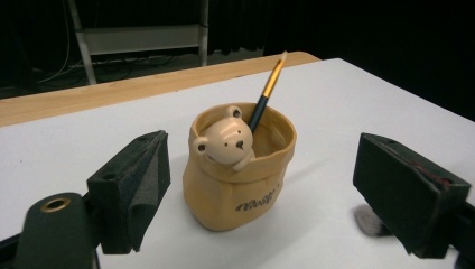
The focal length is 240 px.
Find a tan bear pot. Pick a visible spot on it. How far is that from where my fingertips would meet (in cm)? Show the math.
Where the fingertips would meet: pixel (260, 149), depth ≈ 11.2 cm
Tan bear pot: pixel (231, 195), depth ≈ 16.6 cm
Forward = object depth − fingertip depth = 16.6 − 11.2 = 5.4 cm
Right of the fingertips ≈ -1.4 cm
Down from the fingertips ≈ 3.5 cm
Total distance = √(forward² + right² + down²) = √(5.4² + (-1.4)² + 3.5²) = 6.6 cm
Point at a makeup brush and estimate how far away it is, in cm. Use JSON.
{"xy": [261, 104], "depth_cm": 19.5}
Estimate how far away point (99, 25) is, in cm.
132.2
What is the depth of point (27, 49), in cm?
123.2
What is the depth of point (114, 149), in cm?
25.1
